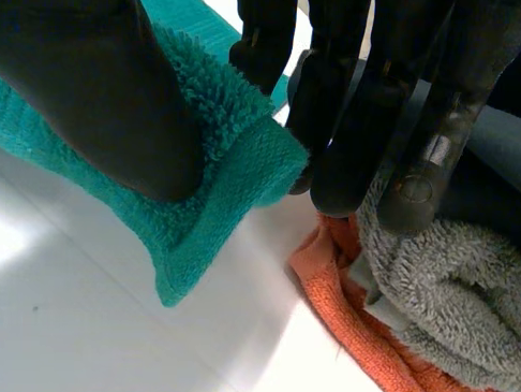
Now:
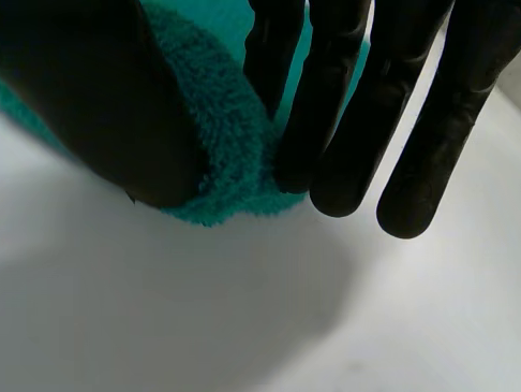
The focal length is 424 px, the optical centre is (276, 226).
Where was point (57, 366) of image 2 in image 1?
out of view
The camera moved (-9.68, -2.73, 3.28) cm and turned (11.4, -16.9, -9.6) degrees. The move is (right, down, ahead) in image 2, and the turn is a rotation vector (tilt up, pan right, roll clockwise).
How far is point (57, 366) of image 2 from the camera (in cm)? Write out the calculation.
Same point in image 1: out of view, so can't triangulate
Estimated depth ~ 9.3 cm
